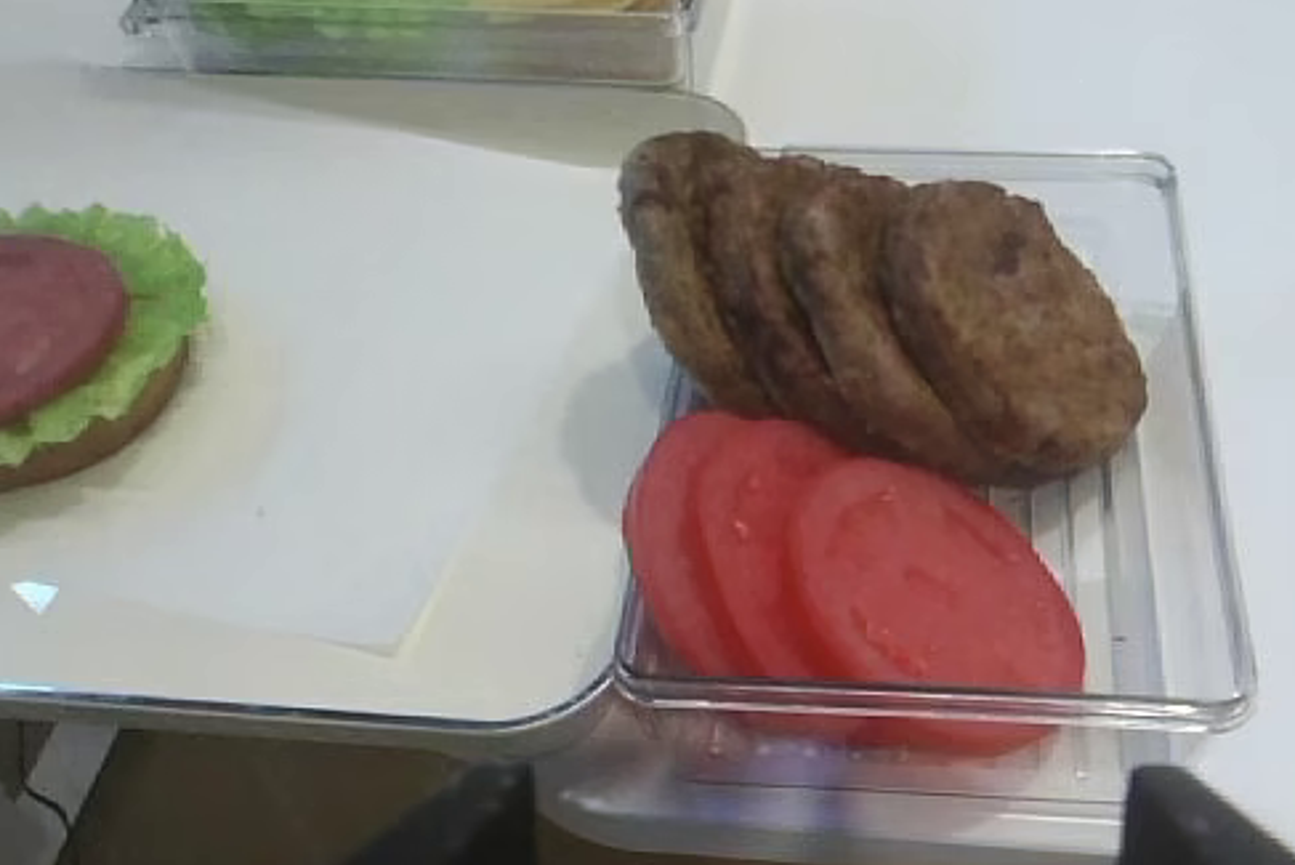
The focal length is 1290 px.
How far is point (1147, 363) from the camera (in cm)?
39.2
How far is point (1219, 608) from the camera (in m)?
0.295
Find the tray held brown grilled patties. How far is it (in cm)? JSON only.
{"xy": [870, 302], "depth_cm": 32.4}
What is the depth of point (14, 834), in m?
1.166
